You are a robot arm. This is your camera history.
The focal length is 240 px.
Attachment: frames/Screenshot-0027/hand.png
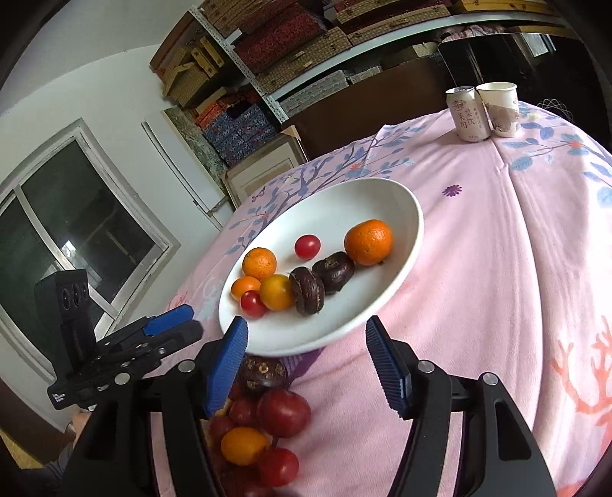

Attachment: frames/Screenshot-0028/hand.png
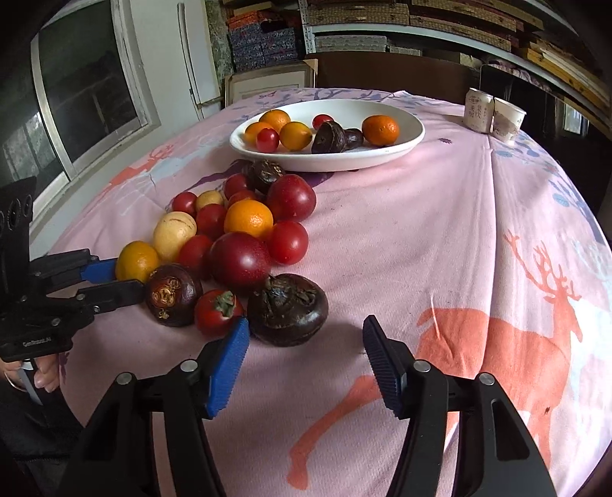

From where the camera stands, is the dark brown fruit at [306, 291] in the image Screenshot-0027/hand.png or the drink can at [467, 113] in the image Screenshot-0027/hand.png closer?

dark brown fruit

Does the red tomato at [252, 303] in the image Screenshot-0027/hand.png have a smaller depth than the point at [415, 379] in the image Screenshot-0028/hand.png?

No.

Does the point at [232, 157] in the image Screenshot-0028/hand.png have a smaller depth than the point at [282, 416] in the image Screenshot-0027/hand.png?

No.

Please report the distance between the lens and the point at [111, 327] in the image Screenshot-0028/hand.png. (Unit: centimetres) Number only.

13.2

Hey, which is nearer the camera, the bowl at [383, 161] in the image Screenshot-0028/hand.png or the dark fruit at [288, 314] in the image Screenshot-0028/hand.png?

dark fruit

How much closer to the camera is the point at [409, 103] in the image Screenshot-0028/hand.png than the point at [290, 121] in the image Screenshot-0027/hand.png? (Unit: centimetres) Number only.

69.9

